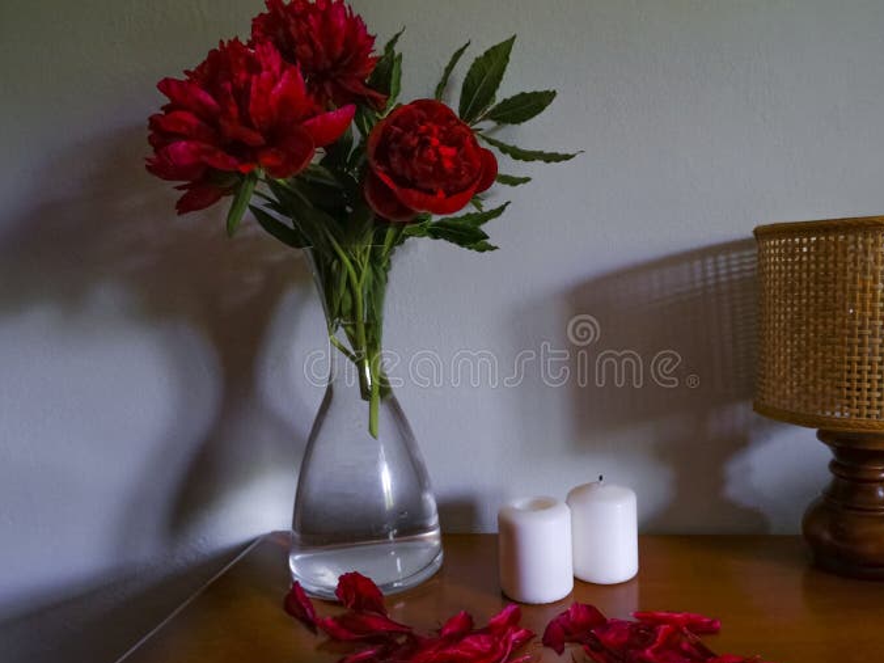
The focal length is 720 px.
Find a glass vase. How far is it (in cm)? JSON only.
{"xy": [362, 493], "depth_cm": 55.6}
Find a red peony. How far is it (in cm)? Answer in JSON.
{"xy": [236, 123], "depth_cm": 44.0}
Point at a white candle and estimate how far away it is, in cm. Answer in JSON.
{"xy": [534, 550], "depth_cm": 53.9}
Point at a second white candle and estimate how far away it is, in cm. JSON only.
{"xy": [604, 532], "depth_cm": 56.3}
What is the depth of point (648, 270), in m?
0.642
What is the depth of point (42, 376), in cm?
69.1
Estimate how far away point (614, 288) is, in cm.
64.7
